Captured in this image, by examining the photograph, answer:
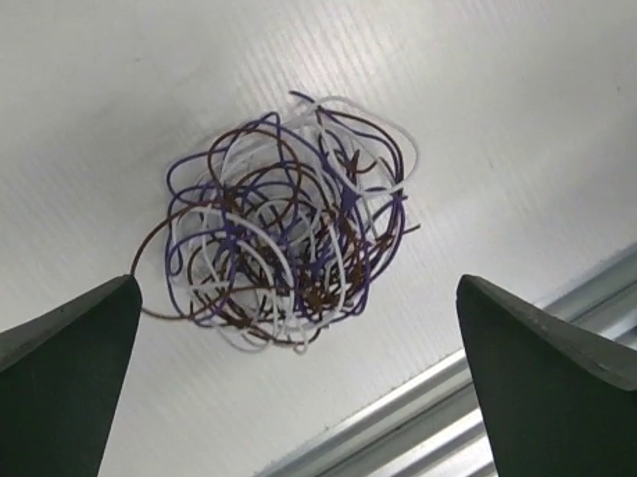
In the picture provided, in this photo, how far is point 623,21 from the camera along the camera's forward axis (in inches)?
11.05

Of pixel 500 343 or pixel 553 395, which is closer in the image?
pixel 553 395

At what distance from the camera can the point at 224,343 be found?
0.291m

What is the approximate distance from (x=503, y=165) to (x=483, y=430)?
0.524 feet

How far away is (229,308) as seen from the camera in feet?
0.931

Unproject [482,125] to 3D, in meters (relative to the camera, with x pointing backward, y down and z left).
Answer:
(-0.282, -0.058, -0.083)

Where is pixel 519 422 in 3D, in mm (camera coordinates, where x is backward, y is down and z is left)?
(-111, 37, -40)

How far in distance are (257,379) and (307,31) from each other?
18.4 cm

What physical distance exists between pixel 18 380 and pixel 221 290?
19.4 centimetres

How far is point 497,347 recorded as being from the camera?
12.3 centimetres

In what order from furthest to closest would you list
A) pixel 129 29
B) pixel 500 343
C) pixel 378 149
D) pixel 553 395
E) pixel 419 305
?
1. pixel 419 305
2. pixel 378 149
3. pixel 129 29
4. pixel 500 343
5. pixel 553 395

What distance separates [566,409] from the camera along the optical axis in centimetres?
9.1

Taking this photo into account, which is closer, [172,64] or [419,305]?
[172,64]

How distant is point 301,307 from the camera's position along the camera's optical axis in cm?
27.8

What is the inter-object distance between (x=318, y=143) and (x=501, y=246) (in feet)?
0.385

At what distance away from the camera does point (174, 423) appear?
0.299 meters

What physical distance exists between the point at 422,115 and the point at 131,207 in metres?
0.153

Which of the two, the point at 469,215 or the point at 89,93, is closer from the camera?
the point at 89,93

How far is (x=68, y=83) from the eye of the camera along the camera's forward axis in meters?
0.245

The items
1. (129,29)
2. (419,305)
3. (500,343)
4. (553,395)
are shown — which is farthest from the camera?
(419,305)

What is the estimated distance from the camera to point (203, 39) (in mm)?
250

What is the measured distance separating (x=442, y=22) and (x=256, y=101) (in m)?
0.099

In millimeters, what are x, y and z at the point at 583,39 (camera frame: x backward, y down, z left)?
(-280, -102, -135)
